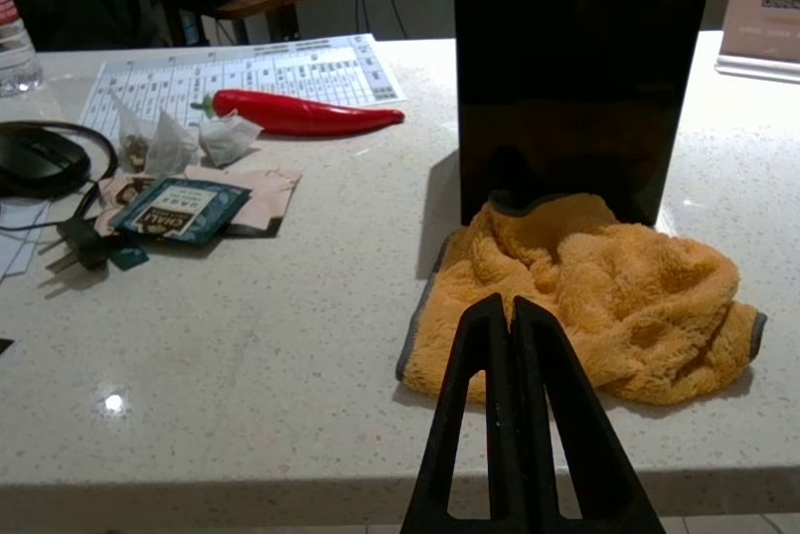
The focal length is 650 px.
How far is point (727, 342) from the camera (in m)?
0.323
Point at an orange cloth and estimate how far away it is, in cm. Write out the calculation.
Location: (634, 286)
Edges: (426, 292), (745, 304)
Span in the image = √((745 − 426)² + (304 − 292)²) = 319 px
Real span ≈ 17.2 cm
Distance = focal length × real span ÷ span in the image = 650 × 17.2 ÷ 319 = 35.0 cm
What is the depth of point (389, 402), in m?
0.321
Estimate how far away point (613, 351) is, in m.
0.313
